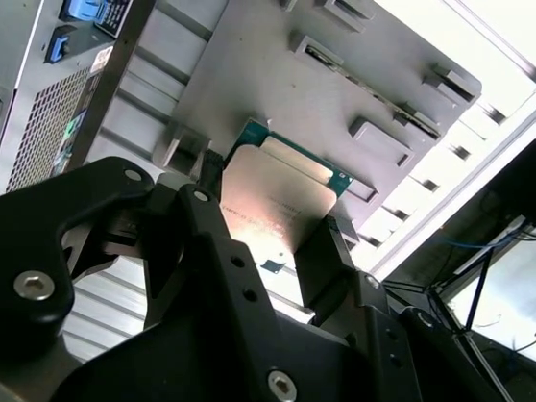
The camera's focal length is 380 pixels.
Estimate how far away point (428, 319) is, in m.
0.11
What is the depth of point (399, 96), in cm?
32.1
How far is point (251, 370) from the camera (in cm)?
6.4
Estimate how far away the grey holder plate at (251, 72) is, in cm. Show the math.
True span ≈ 21.6 cm
Opposite edges: (214, 33), (428, 150)
Span in pixels = √((428 − 214)² + (150 − 33)²) = 244 px
Distance = focal length × true span / span in pixels = 380 × 21.6 / 244 = 33.6 cm
